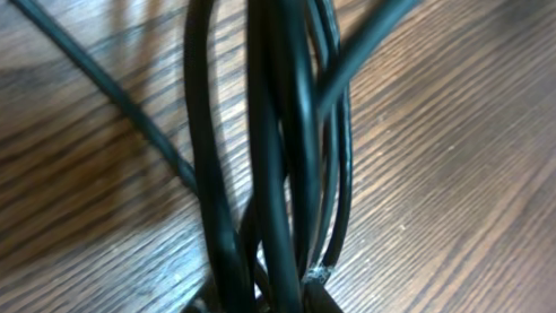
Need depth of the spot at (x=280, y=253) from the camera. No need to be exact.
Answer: roughly 7 centimetres
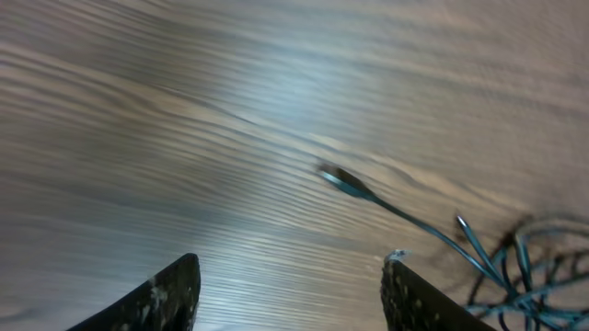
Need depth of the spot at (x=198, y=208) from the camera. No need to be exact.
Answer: roughly 21 centimetres
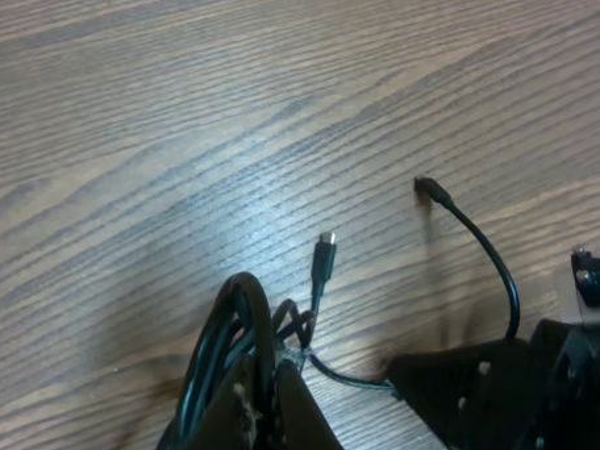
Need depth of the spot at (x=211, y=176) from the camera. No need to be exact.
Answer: roughly 27 centimetres
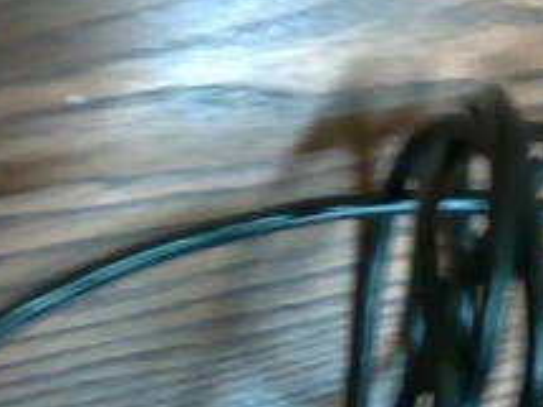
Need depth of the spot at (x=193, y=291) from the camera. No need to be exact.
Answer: roughly 17 centimetres
